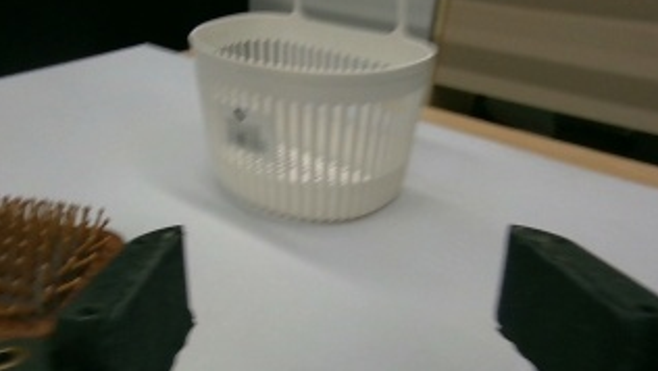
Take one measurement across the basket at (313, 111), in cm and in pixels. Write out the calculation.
Real size ≈ 14.1 cm
Edge pixels: (206, 121), (429, 77)
Apparent size = √((429 - 206)² + (121 - 77)²) = 227 px
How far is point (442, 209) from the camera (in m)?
0.32
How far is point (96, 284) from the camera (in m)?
0.08
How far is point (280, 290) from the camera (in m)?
0.25
